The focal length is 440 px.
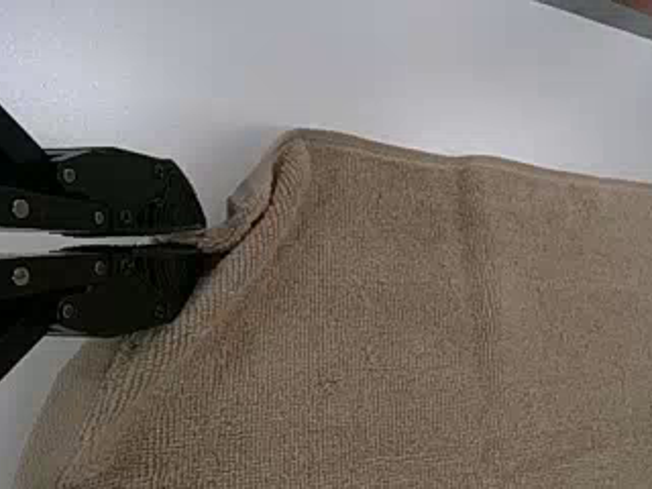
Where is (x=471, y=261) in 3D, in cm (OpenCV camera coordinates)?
(8.5, 1.0, 25.2)

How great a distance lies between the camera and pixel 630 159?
323 mm

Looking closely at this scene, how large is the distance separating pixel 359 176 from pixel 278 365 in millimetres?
112

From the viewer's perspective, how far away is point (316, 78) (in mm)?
264

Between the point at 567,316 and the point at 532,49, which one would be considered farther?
the point at 532,49

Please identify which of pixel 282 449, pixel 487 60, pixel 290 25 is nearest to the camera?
pixel 282 449

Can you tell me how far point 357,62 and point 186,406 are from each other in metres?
0.219

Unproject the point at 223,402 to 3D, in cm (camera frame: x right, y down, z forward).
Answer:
(-4.4, 6.8, 19.2)

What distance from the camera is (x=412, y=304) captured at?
23.4cm

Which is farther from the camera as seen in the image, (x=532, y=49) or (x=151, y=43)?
(x=532, y=49)

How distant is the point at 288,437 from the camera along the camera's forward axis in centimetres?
19.5

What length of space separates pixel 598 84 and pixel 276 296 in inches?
12.51

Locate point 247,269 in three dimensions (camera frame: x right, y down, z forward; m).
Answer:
(-0.035, 0.012, 0.203)

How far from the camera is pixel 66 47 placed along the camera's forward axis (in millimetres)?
227

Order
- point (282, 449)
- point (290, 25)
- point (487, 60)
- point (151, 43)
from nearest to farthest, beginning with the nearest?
point (282, 449)
point (151, 43)
point (290, 25)
point (487, 60)

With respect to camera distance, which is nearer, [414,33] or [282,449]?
[282,449]

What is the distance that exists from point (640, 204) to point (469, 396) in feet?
0.694

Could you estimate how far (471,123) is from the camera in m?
0.288

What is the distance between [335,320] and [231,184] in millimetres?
86

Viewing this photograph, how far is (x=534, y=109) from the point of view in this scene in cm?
31.2

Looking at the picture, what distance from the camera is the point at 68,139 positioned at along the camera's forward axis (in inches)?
8.30

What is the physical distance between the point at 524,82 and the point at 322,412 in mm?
273

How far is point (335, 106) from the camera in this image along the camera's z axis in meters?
0.260
